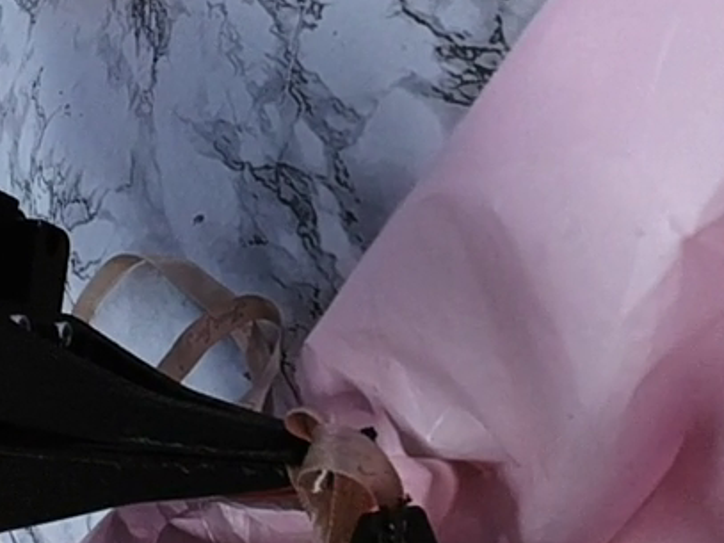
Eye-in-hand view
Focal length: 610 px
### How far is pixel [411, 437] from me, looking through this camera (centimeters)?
It's roughly 10.7 cm from the lens.

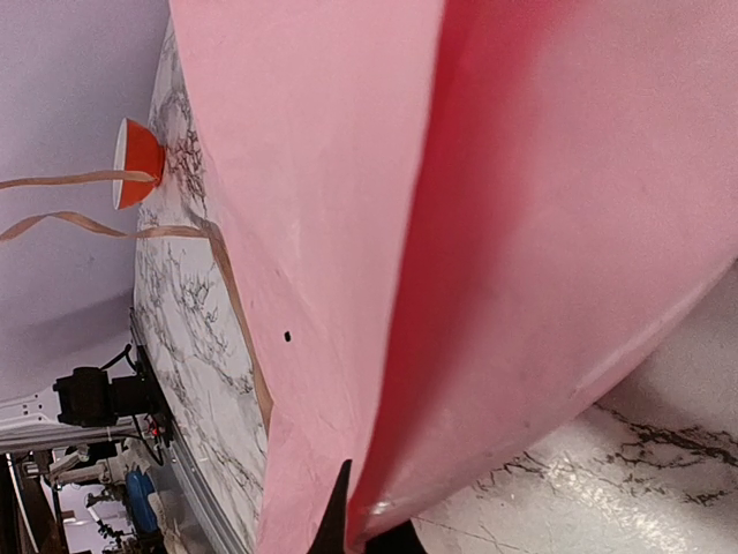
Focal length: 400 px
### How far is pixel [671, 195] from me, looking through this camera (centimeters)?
It's roughly 7.5 cm from the lens.

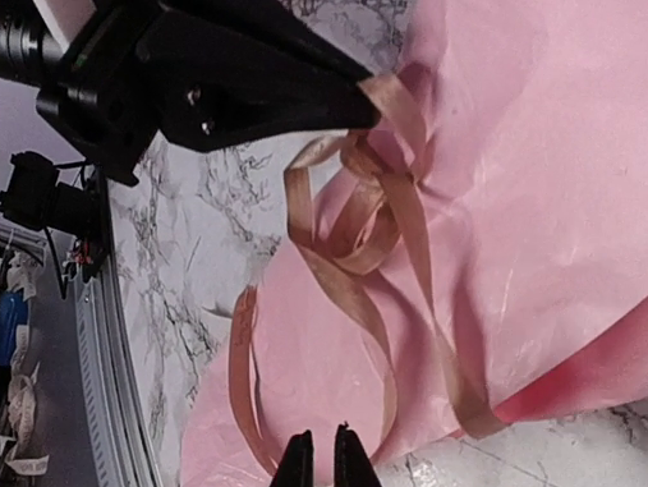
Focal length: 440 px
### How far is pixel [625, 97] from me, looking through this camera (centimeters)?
It's roughly 9.3 cm from the lens.

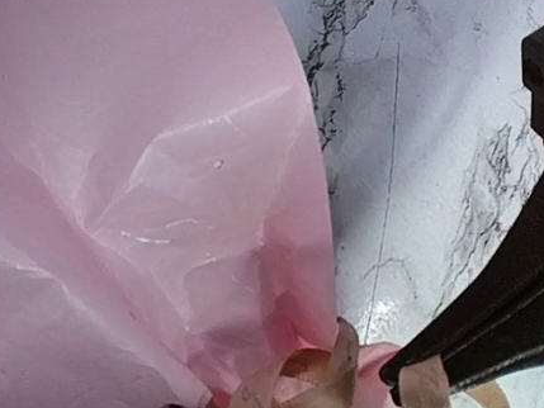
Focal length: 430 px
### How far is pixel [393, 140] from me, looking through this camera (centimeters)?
It's roughly 18.4 cm from the lens.

